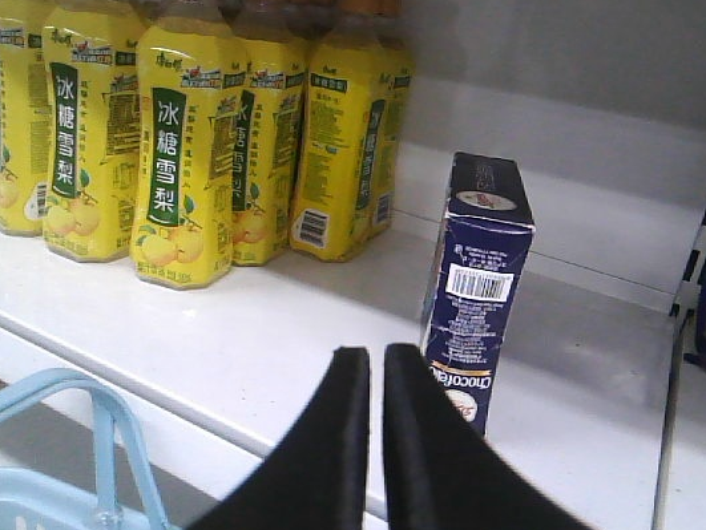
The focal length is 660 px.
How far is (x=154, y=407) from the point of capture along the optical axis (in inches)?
13.99

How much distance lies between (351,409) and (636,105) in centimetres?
49.4

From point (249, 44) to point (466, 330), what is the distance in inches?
10.05

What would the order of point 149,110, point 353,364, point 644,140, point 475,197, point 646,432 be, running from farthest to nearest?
point 644,140
point 149,110
point 646,432
point 475,197
point 353,364

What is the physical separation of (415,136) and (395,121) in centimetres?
4.1

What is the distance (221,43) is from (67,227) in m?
0.18

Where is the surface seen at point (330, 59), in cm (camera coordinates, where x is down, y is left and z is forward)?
(-15.5, 1.7, 48.7)

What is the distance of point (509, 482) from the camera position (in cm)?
7.5

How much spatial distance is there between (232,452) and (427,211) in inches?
13.53

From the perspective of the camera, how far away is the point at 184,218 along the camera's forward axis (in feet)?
1.45

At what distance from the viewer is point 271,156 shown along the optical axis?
1.584 feet

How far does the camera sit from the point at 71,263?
0.48 meters

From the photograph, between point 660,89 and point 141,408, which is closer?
point 141,408

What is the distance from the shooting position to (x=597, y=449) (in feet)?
1.19

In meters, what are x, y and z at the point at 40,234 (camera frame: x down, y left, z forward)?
(-0.024, 0.240, 0.515)

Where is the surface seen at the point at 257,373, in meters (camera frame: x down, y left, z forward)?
(0.063, 0.055, 0.385)

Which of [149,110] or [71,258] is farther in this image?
[71,258]

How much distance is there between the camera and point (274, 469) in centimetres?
7.8

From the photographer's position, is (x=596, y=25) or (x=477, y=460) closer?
(x=477, y=460)

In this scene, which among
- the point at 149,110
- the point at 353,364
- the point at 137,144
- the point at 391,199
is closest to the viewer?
the point at 353,364

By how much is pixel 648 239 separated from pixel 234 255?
336 mm

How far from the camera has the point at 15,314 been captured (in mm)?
411

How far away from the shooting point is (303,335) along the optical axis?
43.2cm
